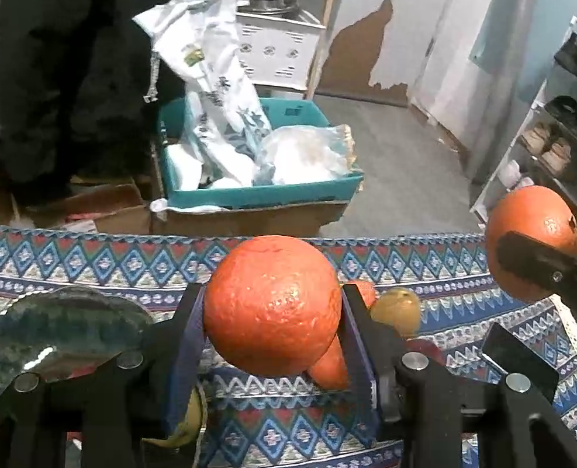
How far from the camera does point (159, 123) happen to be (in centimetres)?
59.7

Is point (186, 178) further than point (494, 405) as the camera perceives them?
Yes

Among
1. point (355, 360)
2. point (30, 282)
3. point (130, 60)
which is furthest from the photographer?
point (130, 60)

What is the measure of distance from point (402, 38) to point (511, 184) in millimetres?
968

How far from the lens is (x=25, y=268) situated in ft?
1.119

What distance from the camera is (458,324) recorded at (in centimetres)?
46.4

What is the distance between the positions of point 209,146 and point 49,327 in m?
0.393

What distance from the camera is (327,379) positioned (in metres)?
0.328

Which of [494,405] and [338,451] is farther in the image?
[338,451]

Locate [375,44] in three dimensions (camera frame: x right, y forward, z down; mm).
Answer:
(450, 1579, -939)

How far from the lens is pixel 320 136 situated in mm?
617

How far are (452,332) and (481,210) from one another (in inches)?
40.94

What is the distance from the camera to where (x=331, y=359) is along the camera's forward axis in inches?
13.16

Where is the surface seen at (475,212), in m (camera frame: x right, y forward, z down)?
(0.768, 1.330, -0.074)

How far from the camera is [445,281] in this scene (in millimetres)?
503

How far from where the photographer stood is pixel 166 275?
0.397 meters

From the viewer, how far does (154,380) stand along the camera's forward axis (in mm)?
71

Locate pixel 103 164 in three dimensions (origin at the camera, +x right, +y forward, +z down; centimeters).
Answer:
(-44.3, 76.9, -16.1)

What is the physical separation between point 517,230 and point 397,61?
1837 millimetres

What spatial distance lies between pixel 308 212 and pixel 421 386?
59.2 cm

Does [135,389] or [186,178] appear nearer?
[135,389]

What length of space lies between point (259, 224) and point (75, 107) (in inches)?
15.86

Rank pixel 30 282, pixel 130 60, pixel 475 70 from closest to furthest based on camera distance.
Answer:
pixel 30 282 < pixel 130 60 < pixel 475 70
